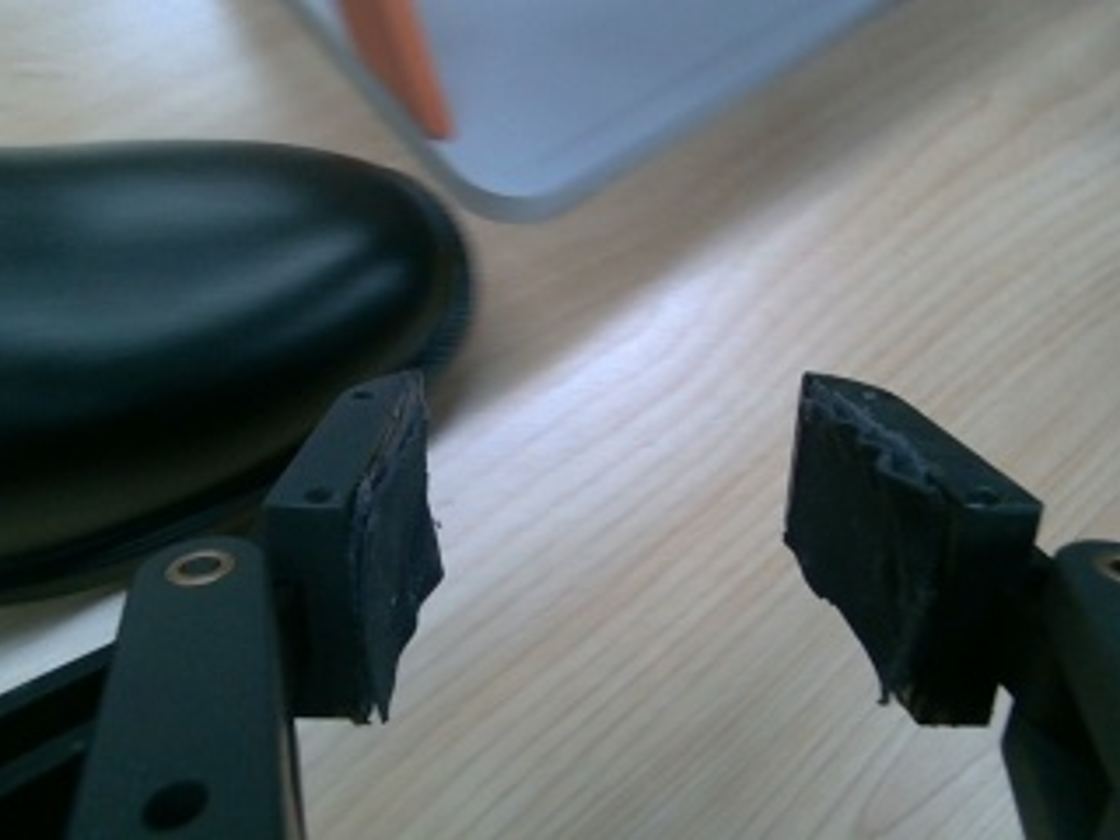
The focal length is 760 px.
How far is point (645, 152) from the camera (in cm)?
22.8
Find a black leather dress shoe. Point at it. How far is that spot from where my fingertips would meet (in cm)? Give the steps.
Where the fingertips would meet: at (603, 433), depth ≈ 11.2 cm
Black leather dress shoe: at (96, 316), depth ≈ 14.5 cm
Forward = object depth - fingertip depth = 14.5 - 11.2 = 3.3 cm
Right of the fingertips ≈ -9.4 cm
Down from the fingertips ≈ -2.2 cm
Straight-line distance = √(forward² + right² + down²) = √(3.3² + (-9.4)² + (-2.2)²) = 10.2 cm
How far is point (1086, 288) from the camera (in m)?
0.239
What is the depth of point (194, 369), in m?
0.151
